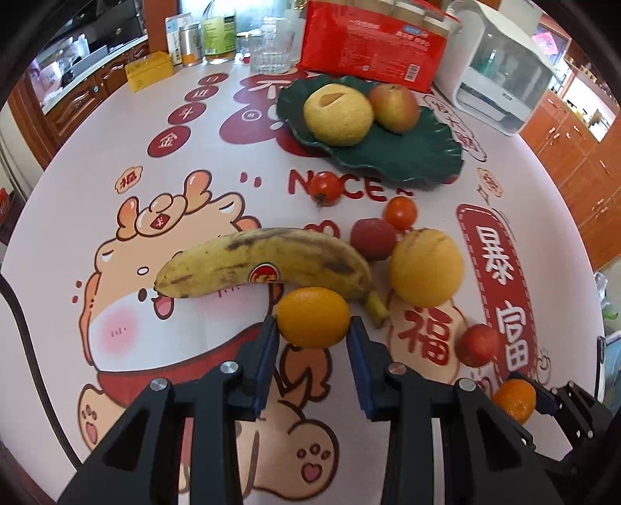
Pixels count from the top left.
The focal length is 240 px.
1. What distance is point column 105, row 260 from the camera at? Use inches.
5.9
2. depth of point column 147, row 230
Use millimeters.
167
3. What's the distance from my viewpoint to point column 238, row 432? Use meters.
0.116
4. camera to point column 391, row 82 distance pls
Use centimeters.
35.3
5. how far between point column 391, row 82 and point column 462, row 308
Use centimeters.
43.8
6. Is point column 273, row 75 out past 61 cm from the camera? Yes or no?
no
